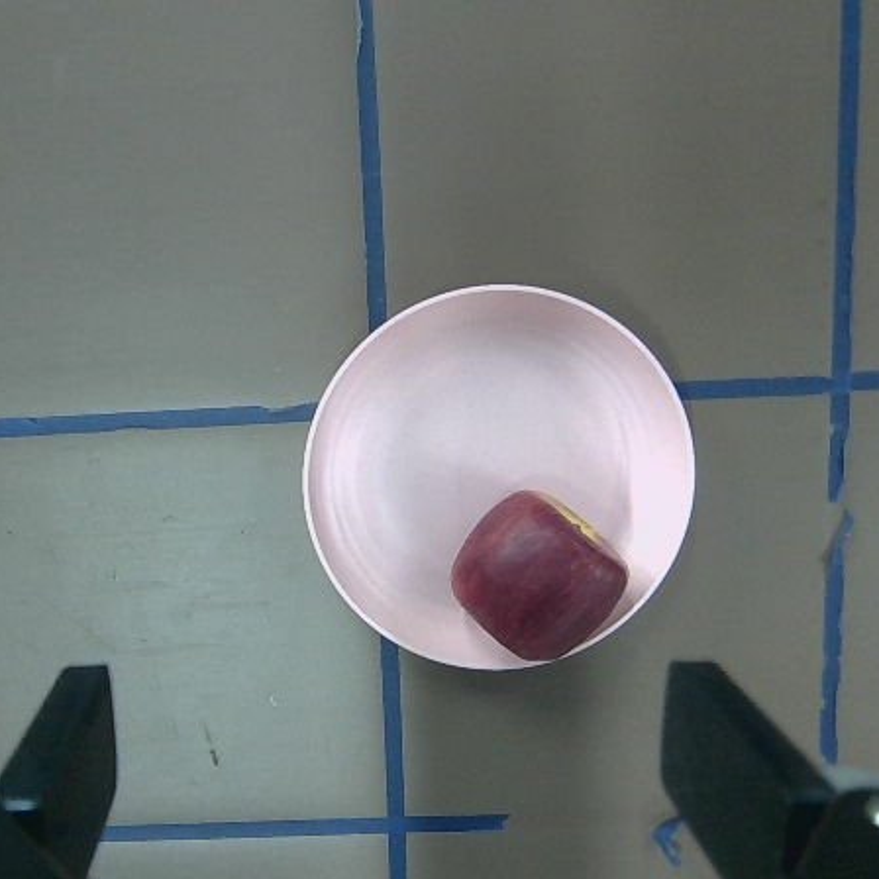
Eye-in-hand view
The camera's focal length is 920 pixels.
The forward distance from the fingertips along the approach axis to the apple @ x=536, y=577 is 24.9 centimeters.
The left-right offset of the apple @ x=536, y=577 with respect to the end effector is 8.1 centimeters right.
